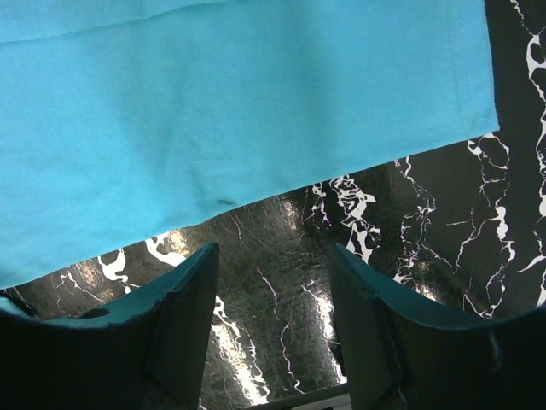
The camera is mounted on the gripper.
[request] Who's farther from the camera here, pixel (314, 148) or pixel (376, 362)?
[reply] Pixel (314, 148).
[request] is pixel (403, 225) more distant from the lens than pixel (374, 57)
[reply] Yes.
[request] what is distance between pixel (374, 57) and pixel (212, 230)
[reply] Just about 15.1 centimeters.
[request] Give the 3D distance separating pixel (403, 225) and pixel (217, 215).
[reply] Estimated: 13.4 centimeters.
